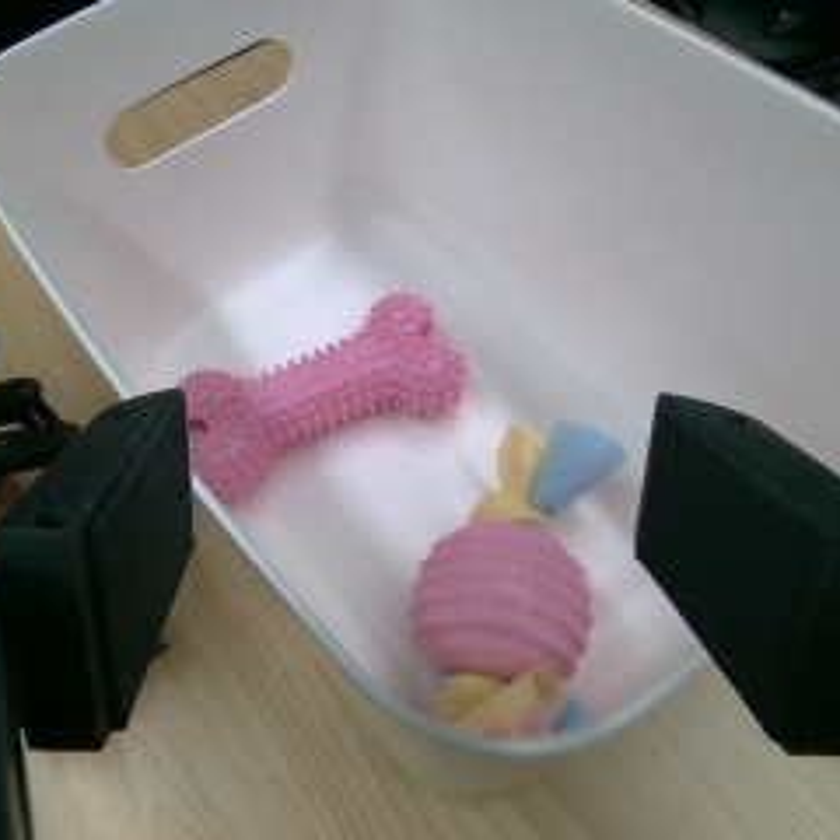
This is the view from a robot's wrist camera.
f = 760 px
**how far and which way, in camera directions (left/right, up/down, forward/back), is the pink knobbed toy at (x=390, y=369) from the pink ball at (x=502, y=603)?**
Left: 2.9 cm; up: 7.4 cm; forward: 8.1 cm.

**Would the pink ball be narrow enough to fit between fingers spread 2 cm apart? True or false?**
False.

